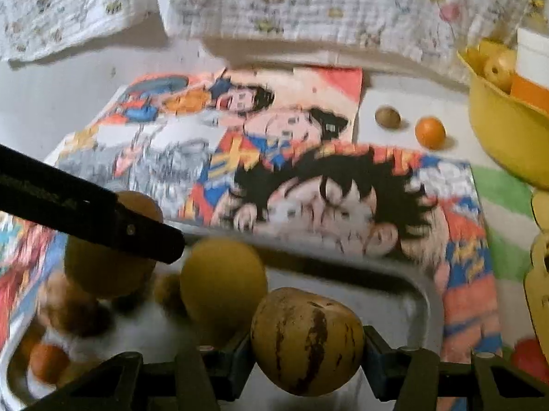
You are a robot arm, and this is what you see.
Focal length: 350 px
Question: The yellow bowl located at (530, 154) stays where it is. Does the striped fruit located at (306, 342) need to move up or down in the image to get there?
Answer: up

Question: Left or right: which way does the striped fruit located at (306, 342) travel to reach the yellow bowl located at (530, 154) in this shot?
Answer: right

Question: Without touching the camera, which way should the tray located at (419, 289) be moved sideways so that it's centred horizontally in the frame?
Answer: left

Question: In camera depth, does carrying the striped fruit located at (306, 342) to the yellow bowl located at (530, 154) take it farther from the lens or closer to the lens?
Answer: farther

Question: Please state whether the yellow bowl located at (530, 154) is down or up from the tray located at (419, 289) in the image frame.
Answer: up

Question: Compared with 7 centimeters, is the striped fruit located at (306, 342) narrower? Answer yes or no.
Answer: Yes

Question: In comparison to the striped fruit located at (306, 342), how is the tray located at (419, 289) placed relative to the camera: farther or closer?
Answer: farther

